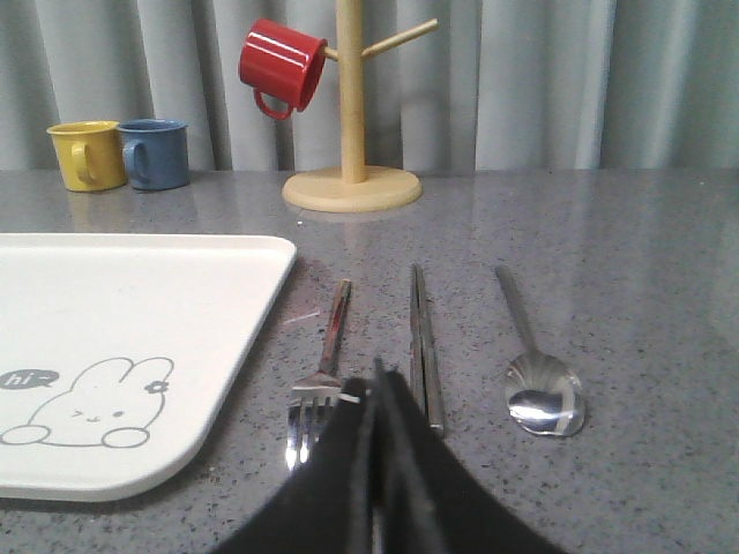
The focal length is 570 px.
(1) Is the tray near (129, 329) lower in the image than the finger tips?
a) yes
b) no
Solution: b
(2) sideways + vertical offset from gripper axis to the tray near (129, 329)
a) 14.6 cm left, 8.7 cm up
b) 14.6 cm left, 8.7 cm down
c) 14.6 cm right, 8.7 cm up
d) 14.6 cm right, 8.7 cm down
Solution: b
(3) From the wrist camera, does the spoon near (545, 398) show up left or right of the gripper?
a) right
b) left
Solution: a
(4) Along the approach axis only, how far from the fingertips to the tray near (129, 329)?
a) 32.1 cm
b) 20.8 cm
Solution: b
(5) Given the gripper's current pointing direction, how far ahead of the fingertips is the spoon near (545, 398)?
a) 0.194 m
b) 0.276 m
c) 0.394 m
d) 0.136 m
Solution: d
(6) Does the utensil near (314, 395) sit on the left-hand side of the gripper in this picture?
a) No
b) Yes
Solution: b
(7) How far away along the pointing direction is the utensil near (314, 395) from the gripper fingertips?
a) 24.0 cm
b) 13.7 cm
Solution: b
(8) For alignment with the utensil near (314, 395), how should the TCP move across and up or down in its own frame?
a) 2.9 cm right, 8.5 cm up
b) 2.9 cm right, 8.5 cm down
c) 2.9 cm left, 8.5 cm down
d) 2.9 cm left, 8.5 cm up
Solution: c
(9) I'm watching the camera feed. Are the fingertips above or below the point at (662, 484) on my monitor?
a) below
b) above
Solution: b
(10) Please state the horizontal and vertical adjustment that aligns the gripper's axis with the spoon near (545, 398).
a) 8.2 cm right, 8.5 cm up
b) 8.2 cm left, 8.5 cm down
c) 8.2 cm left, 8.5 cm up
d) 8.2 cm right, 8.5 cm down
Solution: d
